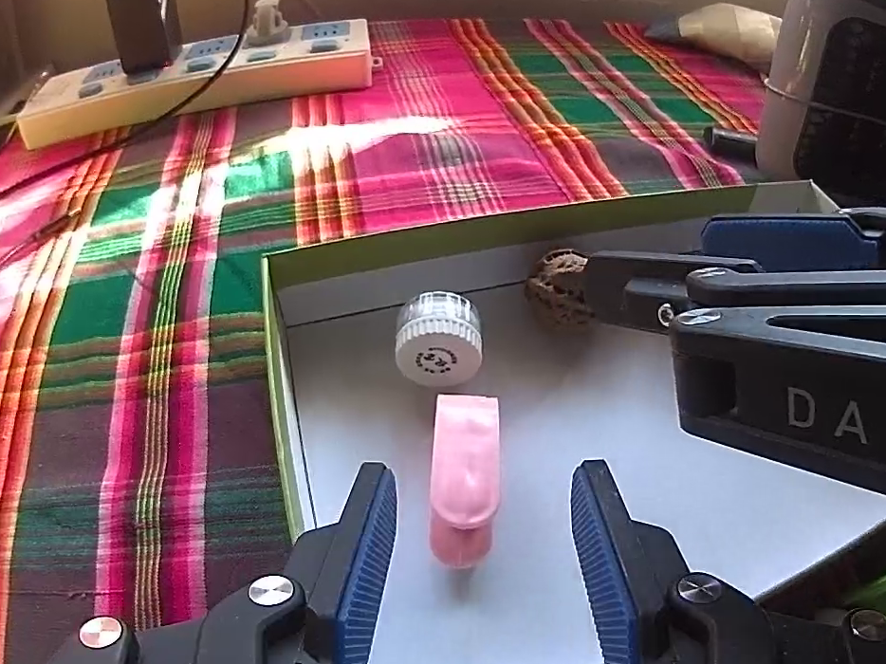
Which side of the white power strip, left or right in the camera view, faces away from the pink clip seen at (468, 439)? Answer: left
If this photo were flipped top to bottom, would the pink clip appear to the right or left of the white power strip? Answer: right
